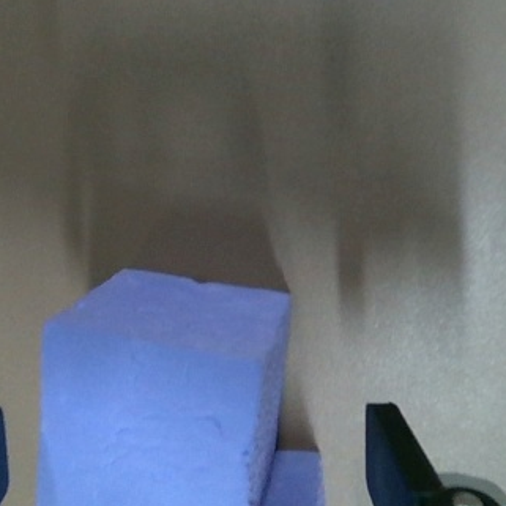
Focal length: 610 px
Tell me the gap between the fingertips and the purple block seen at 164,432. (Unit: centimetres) 1.6
